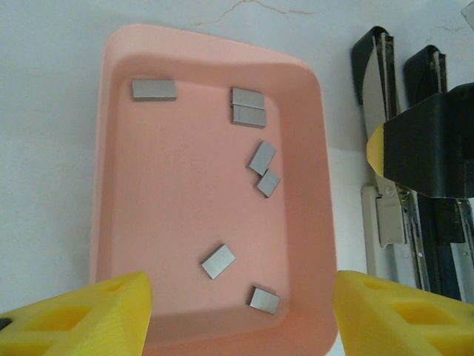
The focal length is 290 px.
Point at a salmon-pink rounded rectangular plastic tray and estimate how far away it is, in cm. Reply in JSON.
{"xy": [176, 194], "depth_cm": 18.4}
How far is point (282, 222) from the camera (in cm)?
20.9
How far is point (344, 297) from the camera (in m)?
0.085
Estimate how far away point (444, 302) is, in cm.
6.8
